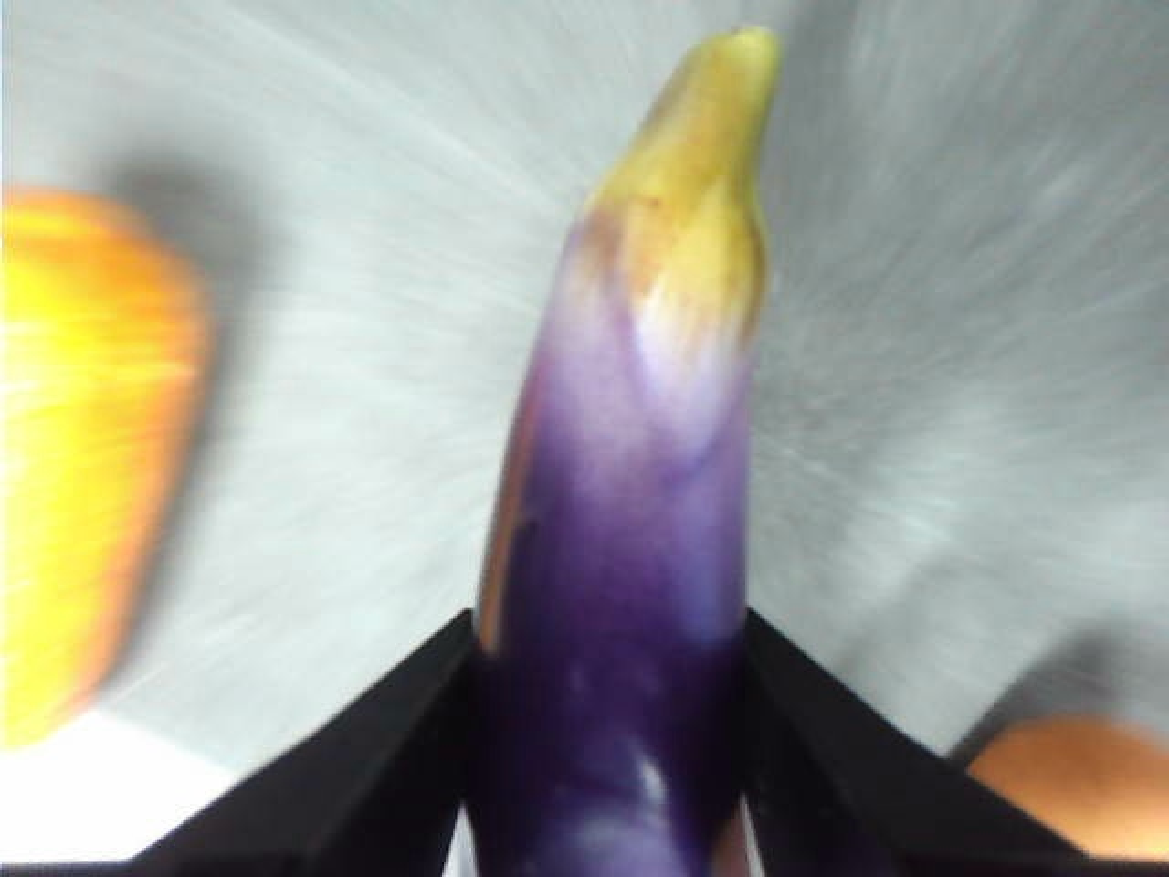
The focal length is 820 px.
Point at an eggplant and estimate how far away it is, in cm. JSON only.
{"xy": [610, 611], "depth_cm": 8.4}
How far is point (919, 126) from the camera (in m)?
0.151
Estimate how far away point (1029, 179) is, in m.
0.153
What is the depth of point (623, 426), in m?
0.086
